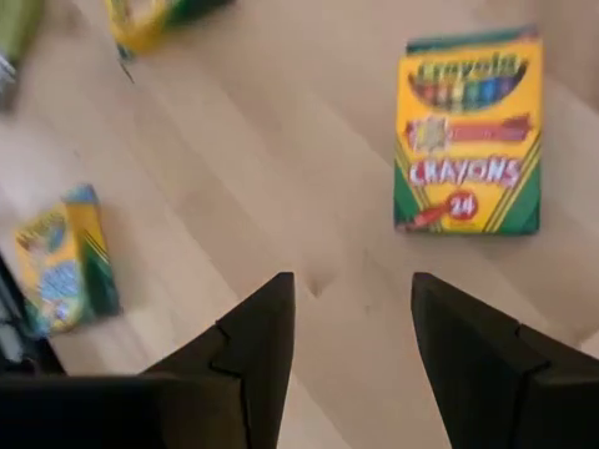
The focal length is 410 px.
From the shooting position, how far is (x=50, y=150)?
0.39 m

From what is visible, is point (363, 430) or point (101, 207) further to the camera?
point (101, 207)

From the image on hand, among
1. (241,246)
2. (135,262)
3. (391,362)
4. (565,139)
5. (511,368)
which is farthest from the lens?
(135,262)

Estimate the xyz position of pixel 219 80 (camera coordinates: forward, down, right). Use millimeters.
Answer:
(310, -109, -61)

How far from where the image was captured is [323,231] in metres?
0.27

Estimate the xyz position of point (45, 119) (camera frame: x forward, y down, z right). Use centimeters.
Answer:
(39.7, -10.1, -24.3)

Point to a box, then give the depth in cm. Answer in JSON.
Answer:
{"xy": [469, 131], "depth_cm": 20.4}

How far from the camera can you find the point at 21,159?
410 mm

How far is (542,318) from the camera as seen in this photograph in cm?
21.1

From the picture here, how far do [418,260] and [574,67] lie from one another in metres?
0.13

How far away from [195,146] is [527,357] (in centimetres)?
29.2

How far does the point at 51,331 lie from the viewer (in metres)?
0.34

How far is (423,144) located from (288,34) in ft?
0.45

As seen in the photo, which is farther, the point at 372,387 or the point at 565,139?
the point at 372,387

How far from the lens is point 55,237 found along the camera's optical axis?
34.5 cm

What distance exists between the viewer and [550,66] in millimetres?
213

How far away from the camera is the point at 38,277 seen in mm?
355

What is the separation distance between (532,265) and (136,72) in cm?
33.2
